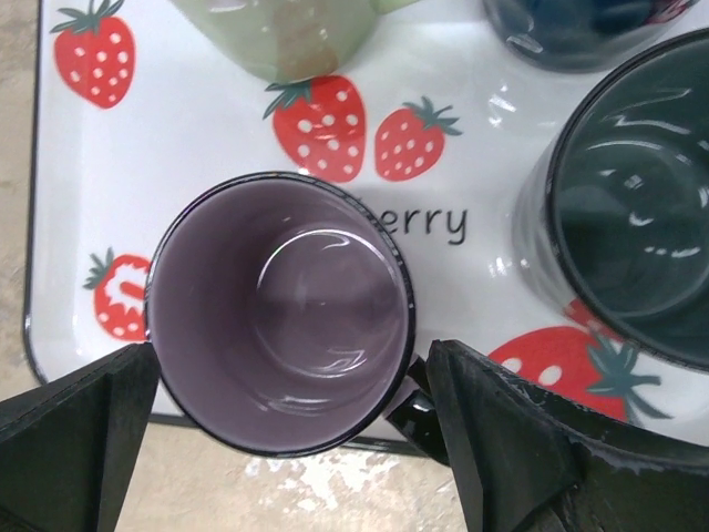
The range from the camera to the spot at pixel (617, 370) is 0.210 meters.
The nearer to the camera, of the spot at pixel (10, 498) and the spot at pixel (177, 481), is the spot at pixel (10, 498).
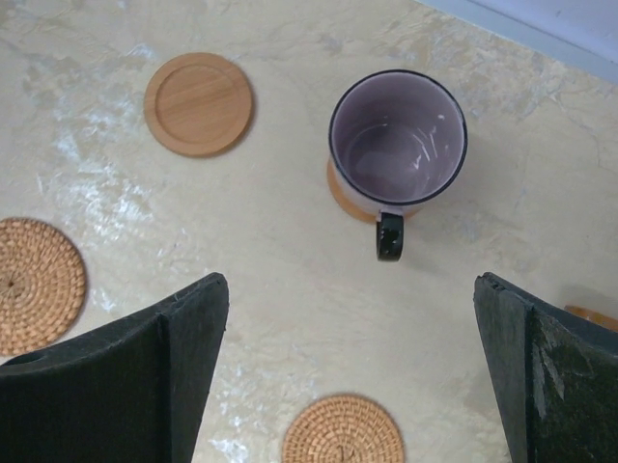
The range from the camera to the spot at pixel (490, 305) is 0.127 meters.
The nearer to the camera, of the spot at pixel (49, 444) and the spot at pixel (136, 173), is the spot at pixel (49, 444).
